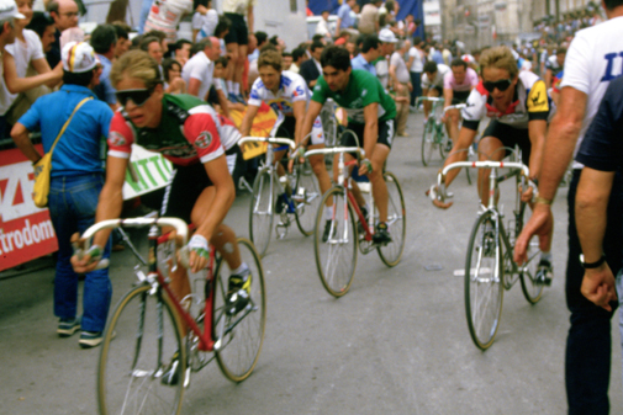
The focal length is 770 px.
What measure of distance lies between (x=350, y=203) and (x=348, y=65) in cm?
132

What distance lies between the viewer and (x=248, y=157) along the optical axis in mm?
10929

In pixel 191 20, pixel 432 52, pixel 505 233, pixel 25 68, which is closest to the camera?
pixel 505 233

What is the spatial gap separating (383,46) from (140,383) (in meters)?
10.2

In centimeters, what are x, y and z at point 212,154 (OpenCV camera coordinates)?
(-53, -29, 418)

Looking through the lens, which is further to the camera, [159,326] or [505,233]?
[505,233]

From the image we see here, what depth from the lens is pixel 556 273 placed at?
276 inches

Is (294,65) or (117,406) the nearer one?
(117,406)

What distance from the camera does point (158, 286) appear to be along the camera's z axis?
12.2ft

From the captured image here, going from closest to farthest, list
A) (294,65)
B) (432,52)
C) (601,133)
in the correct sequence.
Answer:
(601,133) < (294,65) < (432,52)

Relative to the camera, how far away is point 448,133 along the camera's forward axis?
1388cm

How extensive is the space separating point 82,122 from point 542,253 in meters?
3.65

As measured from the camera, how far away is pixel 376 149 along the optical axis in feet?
23.7

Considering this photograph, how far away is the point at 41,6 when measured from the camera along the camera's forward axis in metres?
9.26

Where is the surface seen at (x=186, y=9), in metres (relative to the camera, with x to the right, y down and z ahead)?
(-1.80, -2.87, 11.27)

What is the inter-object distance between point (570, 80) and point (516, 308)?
9.92ft

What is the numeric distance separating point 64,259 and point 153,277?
2.47m

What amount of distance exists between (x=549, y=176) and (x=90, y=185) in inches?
142

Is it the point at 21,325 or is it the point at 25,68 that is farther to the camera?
the point at 25,68

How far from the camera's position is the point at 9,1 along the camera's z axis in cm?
663

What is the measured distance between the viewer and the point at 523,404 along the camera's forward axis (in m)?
4.29

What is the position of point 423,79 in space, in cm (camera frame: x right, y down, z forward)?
(282, -322, 1927)

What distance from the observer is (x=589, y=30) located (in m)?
3.51
